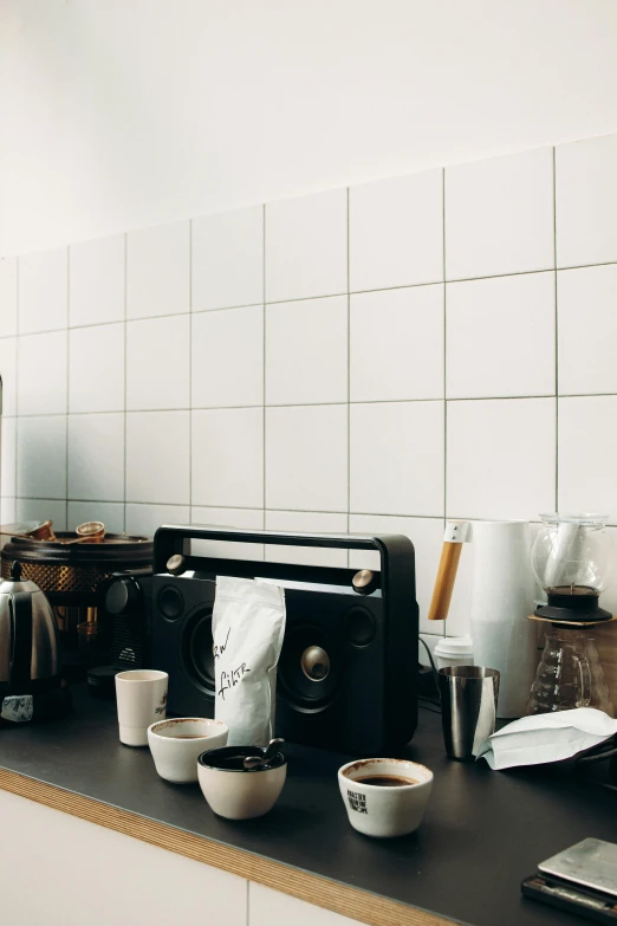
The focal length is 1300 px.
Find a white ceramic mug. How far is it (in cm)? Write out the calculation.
Pixel: (384, 798)
Opposite edges: (341, 791), (427, 800)
Size in the image = √((427 - 341)² + (800 - 791)²) = 86 px
Real size ≈ 8.5 cm
Depth = focal length · real size / size in the image = 1300 · 8.5 / 86 = 128.5 cm
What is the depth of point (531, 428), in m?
1.72
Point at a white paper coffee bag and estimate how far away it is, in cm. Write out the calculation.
Pixel: (247, 656)
Opposite edges: (246, 745), (247, 578)
Size in the image = √((247 - 246)² + (745 - 578)²) = 167 px
Real size ≈ 19.1 cm
Depth = focal length · real size / size in the image = 1300 · 19.1 / 167 = 148.7 cm
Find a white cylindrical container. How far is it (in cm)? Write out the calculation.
Pixel: (504, 610)
Opposite edges: (499, 523), (511, 717)
Size in the image = √((511 - 499)² + (717 - 523)²) = 194 px
Real size ≈ 24.5 cm
Depth = focal length · real size / size in the image = 1300 · 24.5 / 194 = 164.2 cm
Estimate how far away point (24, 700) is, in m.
1.64
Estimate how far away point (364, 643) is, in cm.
149.2
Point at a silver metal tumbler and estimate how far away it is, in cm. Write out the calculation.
Pixel: (467, 708)
Opposite edges: (462, 761), (471, 666)
Size in the image = √((471 - 462)² + (761 - 666)²) = 95 px
Real size ≈ 10.9 cm
Depth = focal length · real size / size in the image = 1300 · 10.9 / 95 = 149.2 cm
